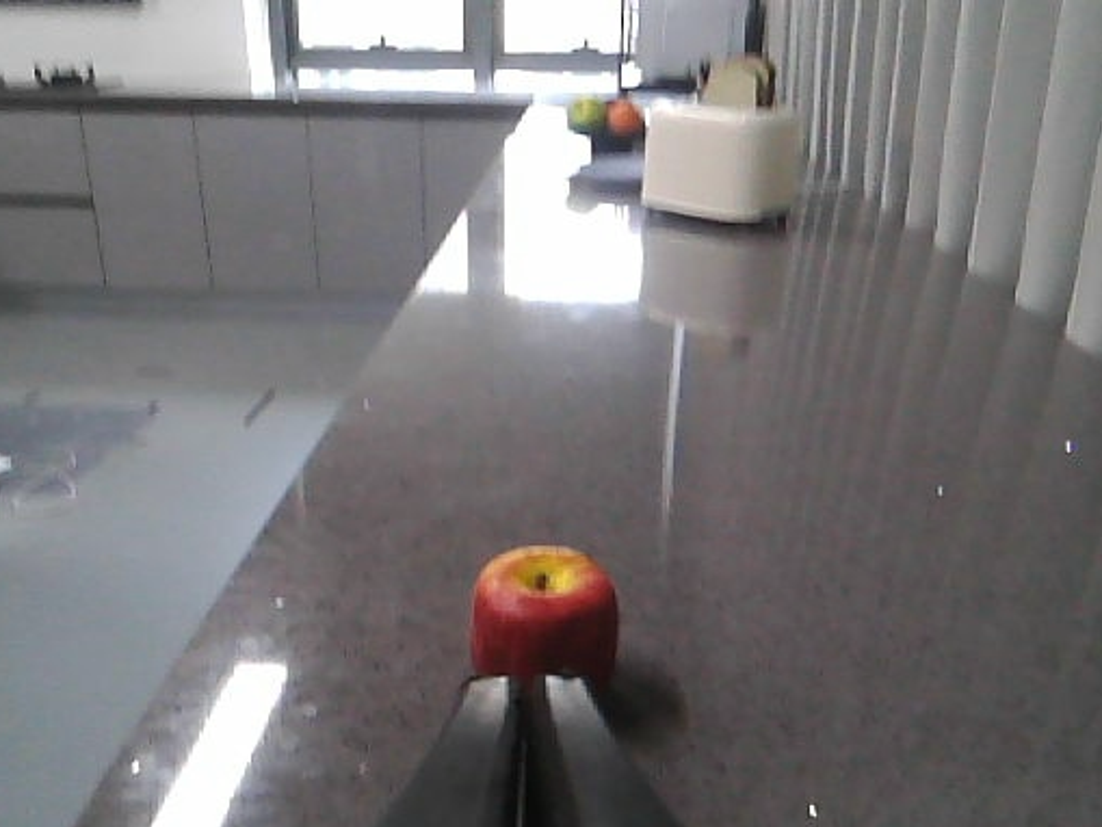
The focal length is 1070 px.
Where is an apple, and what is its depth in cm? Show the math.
Location: (546, 615)
Edge pixels: (470, 614), (618, 614)
Size in the image = 618 - 470 = 148 px
Physical size ~ 6.4 cm
Distance = focal length * physical size / size in the image = 1070 * 6.4 / 148 = 46.3 cm
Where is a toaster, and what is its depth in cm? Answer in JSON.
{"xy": [724, 159], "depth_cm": 153.6}
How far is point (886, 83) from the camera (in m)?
1.775
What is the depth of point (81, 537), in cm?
252.6
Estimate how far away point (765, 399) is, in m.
0.861
